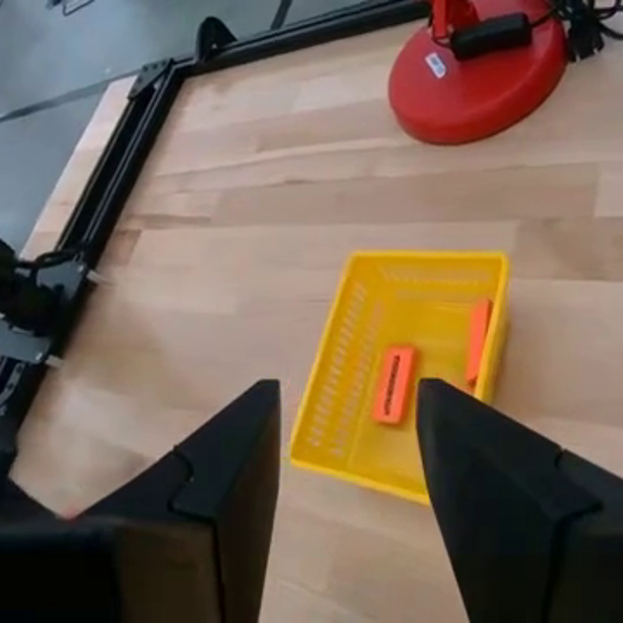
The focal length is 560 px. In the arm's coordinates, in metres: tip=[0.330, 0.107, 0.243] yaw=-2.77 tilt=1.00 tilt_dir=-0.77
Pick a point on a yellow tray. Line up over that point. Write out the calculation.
Yellow tray: pixel (346, 374)
Where the gripper would land: (582, 543)
Error right in the picture ≈ -0.125 m
Error up in the picture ≈ 0.115 m
Picture right, in the arm's axes = (cos(yaw), sin(yaw)) = (cos(-2.77), sin(-2.77)) = (-0.932, -0.363)
Picture up, in the arm's axes = (-sin(yaw), cos(yaw)) = (0.363, -0.932)
Move = error right × picture right + error up × picture up = -0.125 × (-0.932, -0.363) + 0.115 × (0.363, -0.932) = (0.158, -0.062) m
Target = tip + move = (0.330, 0.107) + (0.158, -0.062) = (0.488, 0.045) m
Distance to move = √(0.158² + (-0.062)²) = 0.170 m
Lined up to begin with (within 0.02 m)? 0.170 ≥ 0.02, so no
